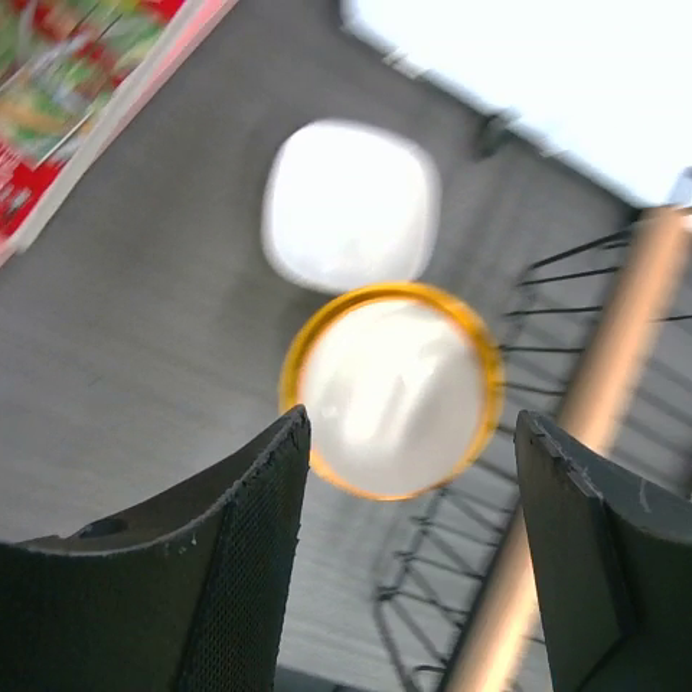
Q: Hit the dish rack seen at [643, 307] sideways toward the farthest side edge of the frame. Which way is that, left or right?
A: left
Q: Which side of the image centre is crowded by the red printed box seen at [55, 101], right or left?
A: left
